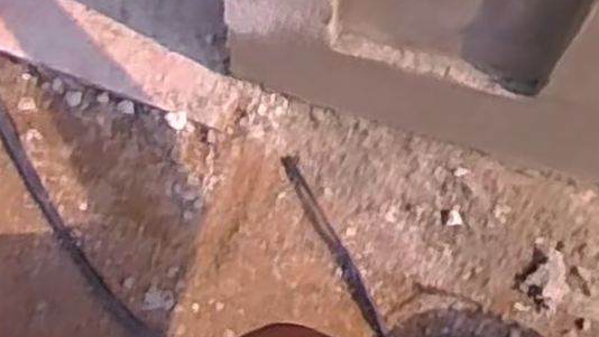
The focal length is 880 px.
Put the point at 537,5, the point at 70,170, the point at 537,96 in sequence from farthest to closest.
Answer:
1. the point at 70,170
2. the point at 537,96
3. the point at 537,5

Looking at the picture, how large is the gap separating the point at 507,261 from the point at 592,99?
0.202 metres

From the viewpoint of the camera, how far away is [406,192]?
83.3 cm

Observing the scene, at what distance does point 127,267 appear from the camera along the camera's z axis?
0.796 meters

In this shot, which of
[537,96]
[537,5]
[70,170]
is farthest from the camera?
[70,170]

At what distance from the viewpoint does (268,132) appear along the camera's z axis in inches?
33.27

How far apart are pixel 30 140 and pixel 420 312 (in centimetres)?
40.7

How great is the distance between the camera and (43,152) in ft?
2.754

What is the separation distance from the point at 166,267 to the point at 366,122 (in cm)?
23.5

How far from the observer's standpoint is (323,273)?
31.88 inches

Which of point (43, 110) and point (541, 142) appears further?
point (43, 110)

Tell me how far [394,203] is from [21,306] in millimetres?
354

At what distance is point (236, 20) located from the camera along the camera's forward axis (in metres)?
0.727

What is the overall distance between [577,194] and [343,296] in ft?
0.803

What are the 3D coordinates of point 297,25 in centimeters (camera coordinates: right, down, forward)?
(-0.1, -11.6, 71.1)

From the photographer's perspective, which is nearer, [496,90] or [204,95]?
[496,90]

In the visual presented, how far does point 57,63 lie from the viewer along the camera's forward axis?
0.869 metres

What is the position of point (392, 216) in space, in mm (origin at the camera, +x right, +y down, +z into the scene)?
(88, 46, 833)

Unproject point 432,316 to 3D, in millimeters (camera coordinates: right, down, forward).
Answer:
(123, 137, 810)

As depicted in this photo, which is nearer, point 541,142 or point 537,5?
point 537,5

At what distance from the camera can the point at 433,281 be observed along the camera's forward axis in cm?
82.3

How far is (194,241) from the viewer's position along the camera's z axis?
0.811m

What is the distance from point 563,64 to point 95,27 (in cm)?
45.6
